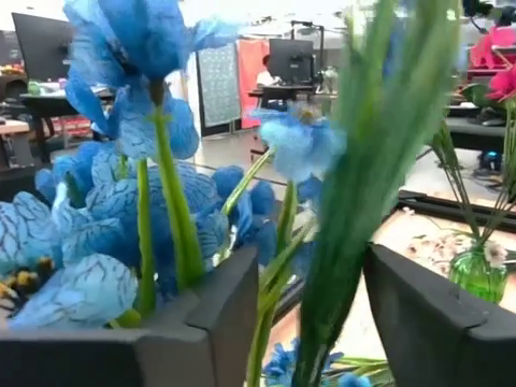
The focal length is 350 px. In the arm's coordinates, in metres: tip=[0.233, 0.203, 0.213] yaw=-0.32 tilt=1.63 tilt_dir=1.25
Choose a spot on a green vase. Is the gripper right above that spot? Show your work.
Green vase: at (479, 278)
Where the gripper would land: (313, 257)
Error right in the image ≈ 0.238 m
Error up in the image ≈ 0.291 m (measured in the arm's xy plane; from this camera angle, the point appears below the landing spot)
Image right, in the arm's axes = (cos(yaw), sin(yaw)) = (cos(-0.32), sin(-0.32)) = (0.949, -0.315)
Image up, in the arm's axes = (-sin(yaw), cos(yaw)) = (0.315, 0.949)
Move = error right × image right + error up × image up = 0.238 × (0.949, -0.315) + 0.291 × (0.315, 0.949) = (0.318, 0.201) m
Target = tip + move = (0.233, 0.203) + (0.318, 0.201) = (0.551, 0.404) m
Length of the move = √(0.318² + 0.201²) = 0.376 m
Lined up (within 0.02 m)? 0.376 ≥ 0.02, so no
